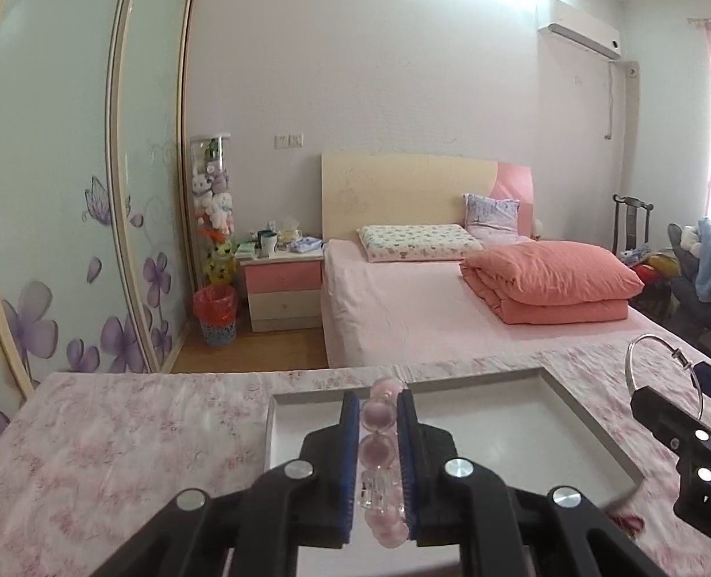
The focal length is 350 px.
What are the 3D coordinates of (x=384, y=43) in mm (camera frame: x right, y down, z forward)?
(159, -1587, 1877)

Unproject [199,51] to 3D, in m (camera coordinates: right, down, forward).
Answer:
(-1.010, -1.526, 1.717)

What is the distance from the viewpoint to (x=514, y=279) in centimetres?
116.4

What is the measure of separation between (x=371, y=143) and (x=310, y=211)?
1.907 ft

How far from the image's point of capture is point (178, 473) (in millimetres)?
274

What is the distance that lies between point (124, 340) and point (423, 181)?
1.900 meters

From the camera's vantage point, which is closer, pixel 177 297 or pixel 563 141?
pixel 177 297

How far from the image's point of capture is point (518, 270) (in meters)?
1.185

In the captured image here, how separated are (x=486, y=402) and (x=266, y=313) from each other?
5.801 feet

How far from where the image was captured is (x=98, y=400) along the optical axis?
36.1 centimetres

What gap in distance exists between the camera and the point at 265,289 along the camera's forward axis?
195.9 centimetres

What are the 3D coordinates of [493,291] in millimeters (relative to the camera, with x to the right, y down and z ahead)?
(561, 9, 1367)

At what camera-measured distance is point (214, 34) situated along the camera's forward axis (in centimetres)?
168.9

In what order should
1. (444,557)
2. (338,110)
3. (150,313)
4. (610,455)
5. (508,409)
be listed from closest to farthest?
(444,557) < (610,455) < (508,409) < (150,313) < (338,110)

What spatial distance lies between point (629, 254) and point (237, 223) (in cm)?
267.6

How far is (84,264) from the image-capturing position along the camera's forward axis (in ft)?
3.261

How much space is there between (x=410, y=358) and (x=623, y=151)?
2959 millimetres

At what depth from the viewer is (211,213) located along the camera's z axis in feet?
6.239

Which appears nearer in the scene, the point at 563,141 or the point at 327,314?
the point at 327,314

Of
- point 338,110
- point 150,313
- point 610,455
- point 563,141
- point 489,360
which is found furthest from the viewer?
point 563,141

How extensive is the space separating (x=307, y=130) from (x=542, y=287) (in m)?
1.631

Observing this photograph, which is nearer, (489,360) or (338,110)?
(489,360)

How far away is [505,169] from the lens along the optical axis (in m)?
2.209
